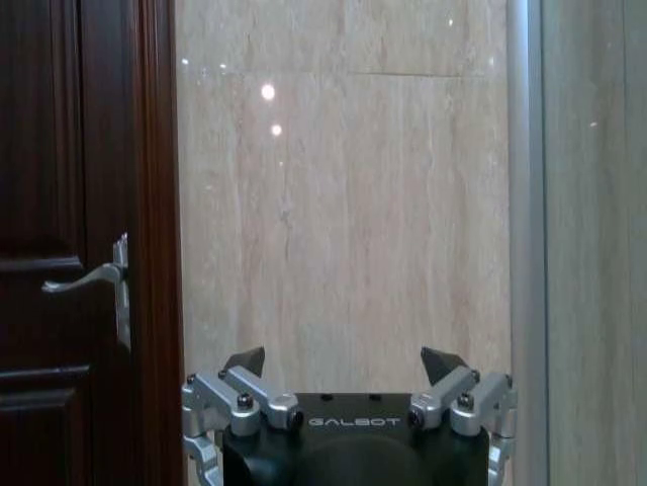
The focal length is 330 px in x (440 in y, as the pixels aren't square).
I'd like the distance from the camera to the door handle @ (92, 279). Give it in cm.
Roughly 50.9 centimetres.
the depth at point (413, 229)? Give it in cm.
Roughly 51.6 centimetres.
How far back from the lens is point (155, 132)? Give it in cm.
Roughly 45.2 centimetres.
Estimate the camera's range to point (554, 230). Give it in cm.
Roughly 50.0 centimetres.
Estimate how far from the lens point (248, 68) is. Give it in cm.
Roughly 48.3 centimetres.
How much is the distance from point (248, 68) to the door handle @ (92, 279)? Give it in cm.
Roughly 34.8 centimetres.
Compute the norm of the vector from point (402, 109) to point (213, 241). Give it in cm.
Roughly 32.7 centimetres.
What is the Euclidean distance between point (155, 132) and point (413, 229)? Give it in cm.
Roughly 39.5 centimetres.
